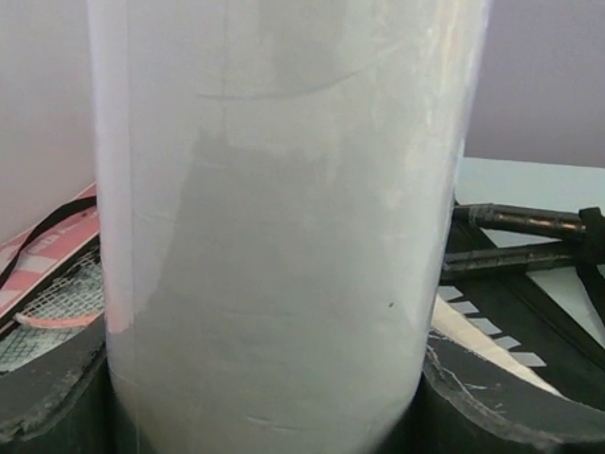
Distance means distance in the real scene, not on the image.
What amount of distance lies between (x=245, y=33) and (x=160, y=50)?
11 mm

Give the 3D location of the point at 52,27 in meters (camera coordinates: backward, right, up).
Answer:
(-0.733, -0.330, 0.263)

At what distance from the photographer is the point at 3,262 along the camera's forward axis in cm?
64.4

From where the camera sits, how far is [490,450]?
2.57 inches

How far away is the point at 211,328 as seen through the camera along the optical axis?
0.246 feet

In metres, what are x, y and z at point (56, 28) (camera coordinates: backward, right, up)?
(-0.738, -0.327, 0.263)

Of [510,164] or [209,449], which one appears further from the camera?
[510,164]

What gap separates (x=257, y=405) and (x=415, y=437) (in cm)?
3.2

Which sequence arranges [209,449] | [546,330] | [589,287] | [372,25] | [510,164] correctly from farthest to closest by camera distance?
[510,164] > [589,287] > [546,330] > [209,449] > [372,25]

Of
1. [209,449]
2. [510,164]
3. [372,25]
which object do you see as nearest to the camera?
[372,25]

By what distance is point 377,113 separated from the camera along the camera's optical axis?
6.6cm

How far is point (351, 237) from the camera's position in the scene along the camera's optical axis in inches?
2.80

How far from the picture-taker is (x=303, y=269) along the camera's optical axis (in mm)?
71

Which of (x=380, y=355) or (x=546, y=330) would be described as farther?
(x=546, y=330)

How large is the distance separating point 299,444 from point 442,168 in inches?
1.71

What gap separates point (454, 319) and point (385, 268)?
1.278ft

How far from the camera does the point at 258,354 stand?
75mm

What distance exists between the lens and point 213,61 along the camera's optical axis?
0.062 m

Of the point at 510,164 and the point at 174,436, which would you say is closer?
the point at 174,436

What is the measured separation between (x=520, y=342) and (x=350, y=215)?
0.409m

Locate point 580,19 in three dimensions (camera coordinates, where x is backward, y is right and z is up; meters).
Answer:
(-0.690, 0.329, 0.246)

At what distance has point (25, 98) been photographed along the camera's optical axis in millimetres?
718

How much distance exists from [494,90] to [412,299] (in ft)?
2.505
